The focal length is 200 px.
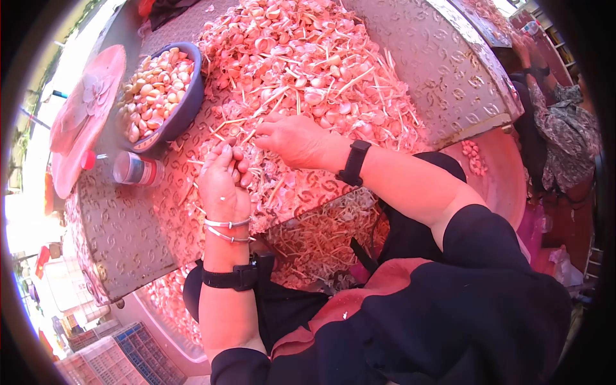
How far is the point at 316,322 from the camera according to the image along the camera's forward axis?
0.282 meters

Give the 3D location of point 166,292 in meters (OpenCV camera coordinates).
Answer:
(-0.459, 0.303, 0.474)

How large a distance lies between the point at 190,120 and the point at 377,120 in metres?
0.403

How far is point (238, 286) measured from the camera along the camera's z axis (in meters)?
0.228

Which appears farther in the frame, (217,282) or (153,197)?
(153,197)

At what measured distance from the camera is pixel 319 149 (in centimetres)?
27.6

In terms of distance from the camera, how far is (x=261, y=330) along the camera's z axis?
285mm

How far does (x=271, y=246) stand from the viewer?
0.707 m

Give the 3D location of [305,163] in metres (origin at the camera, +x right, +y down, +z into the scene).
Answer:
(-0.002, -0.054, 0.288)

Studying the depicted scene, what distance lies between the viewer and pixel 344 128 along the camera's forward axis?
13.77 inches

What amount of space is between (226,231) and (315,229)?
459 millimetres

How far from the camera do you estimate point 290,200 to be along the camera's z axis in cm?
36.5

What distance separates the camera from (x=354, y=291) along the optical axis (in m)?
0.278

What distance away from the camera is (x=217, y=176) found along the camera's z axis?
222 millimetres

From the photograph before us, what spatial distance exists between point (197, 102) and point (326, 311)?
1.643ft

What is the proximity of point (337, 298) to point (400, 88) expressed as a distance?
42.6 cm

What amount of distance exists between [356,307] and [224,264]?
0.205 m

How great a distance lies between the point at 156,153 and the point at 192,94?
0.198m

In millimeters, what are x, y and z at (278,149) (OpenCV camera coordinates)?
(-41, -73, 279)
